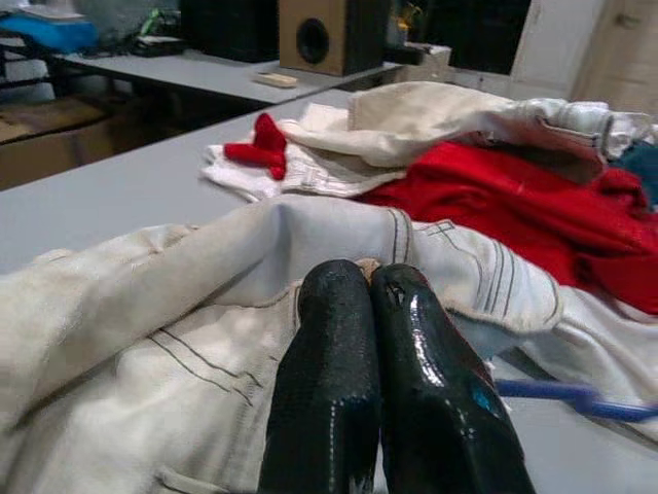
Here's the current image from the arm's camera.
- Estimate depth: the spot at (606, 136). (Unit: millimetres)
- approx. 320 millimetres
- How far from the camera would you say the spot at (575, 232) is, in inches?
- approx. 12 inches
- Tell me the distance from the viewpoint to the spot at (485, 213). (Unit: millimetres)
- approx. 336 millimetres
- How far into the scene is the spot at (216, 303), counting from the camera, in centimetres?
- approx. 17 centimetres
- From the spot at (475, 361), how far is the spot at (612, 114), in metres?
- approx. 0.34 metres
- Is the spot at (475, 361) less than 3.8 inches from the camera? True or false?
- true
